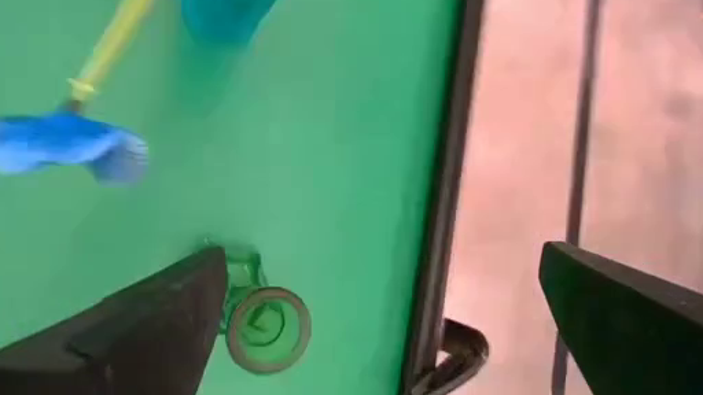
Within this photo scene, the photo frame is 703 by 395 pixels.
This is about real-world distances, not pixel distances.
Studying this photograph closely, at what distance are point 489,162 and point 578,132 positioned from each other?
45.3 centimetres

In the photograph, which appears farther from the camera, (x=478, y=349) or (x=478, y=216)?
(x=478, y=216)

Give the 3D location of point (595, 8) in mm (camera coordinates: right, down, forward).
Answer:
(952, -740, 1773)

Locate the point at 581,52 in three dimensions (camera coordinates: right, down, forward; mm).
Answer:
(876, -555, 1732)

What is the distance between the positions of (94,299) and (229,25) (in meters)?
0.19

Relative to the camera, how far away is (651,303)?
7.5 cm

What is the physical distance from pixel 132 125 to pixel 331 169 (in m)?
0.14

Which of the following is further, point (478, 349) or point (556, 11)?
point (556, 11)

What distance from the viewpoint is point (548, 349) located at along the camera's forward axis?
1.61 meters

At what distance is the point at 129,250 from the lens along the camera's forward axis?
0.28m

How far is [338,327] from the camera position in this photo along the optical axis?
1.125 ft

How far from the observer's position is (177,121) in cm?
29.5

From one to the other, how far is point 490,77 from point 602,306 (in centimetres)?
157.3

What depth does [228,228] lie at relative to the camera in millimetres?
308

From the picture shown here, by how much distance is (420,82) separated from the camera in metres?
0.39

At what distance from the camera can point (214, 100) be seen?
1.005ft

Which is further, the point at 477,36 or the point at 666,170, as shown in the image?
the point at 666,170
